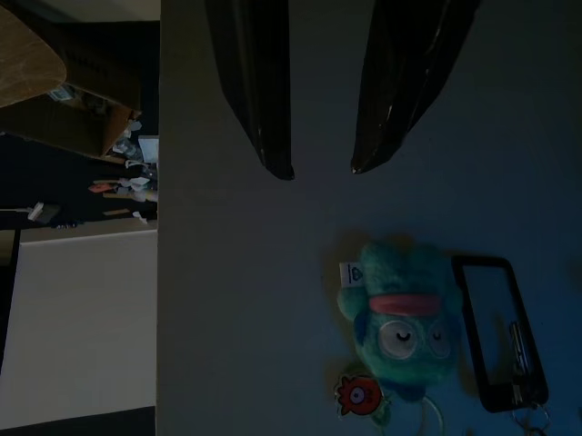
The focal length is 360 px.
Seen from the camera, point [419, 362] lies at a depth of 9.0 inches.
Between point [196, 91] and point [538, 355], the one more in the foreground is point [538, 355].
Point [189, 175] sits 11.6 inches from the camera.
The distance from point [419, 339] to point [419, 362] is 0.6 inches.
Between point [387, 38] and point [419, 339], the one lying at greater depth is point [419, 339].
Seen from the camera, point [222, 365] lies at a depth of 9.8 inches.
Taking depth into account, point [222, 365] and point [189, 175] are 5.9 inches apart.
